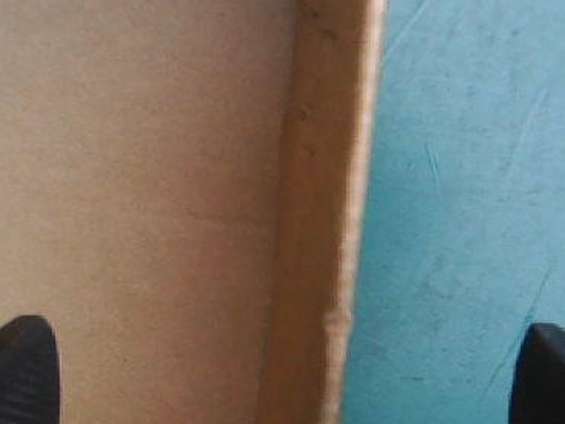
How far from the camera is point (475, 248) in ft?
0.726

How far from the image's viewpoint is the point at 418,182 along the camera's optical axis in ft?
0.718

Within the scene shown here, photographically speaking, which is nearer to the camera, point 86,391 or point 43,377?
point 43,377

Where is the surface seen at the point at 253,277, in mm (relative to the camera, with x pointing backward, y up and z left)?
(-218, -19, 8)

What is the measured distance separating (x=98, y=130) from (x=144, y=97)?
0.053ft

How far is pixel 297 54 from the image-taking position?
197 mm

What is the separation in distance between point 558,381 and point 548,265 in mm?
123

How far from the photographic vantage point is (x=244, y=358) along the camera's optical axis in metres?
0.222

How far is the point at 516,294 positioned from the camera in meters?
0.223

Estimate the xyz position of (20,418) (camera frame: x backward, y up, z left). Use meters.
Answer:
(-0.106, -0.028, 0.036)

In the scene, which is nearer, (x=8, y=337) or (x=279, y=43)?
(x=8, y=337)

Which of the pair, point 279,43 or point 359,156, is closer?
point 359,156

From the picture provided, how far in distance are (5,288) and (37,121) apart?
0.159 feet

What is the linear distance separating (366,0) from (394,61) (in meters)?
0.105

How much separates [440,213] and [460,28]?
53 mm

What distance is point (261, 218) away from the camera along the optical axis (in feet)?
0.707

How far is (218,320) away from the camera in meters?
0.220

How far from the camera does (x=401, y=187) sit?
0.719 ft

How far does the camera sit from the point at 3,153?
0.212 meters

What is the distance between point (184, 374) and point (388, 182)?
0.266 ft

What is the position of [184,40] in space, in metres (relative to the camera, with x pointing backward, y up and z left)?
(-0.208, 0.048, 0.027)
